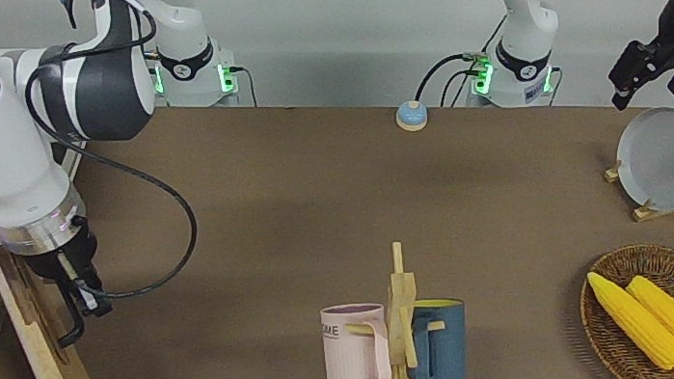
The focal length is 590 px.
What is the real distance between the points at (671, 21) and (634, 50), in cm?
4.8
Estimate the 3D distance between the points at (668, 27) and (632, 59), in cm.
5.0
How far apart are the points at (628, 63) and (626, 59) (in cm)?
0.5
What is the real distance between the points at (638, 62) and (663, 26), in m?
0.05
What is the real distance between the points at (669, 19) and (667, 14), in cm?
0.6
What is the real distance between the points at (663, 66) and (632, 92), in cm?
4.8
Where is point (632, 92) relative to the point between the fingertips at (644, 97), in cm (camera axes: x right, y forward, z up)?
-3.8, -4.7, -0.2
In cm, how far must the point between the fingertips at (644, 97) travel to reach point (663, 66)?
8.5
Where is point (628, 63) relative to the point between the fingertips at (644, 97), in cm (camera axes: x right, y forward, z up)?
-6.0, -8.3, 2.6
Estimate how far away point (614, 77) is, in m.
0.74
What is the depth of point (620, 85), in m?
0.73
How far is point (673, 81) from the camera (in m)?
0.80
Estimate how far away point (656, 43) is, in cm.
71.1
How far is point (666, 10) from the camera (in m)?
0.69
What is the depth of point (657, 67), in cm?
73.4
